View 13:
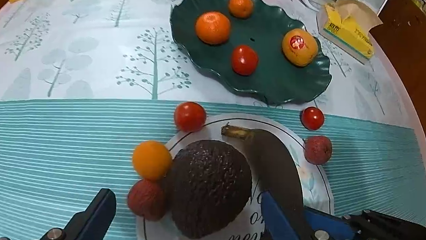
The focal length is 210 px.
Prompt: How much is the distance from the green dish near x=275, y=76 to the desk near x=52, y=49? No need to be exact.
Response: I get 309 mm.

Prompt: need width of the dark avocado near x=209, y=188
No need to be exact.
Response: It's about 61 mm across.

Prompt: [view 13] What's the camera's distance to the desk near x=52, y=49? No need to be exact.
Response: Its depth is about 233 mm.

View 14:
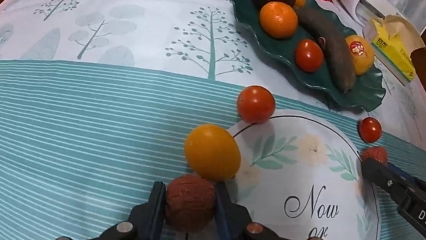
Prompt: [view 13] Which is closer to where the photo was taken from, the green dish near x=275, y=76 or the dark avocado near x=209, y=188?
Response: It looks like the dark avocado is nearer.

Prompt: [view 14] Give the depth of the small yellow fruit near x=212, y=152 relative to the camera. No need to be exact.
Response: Its depth is about 114 mm.

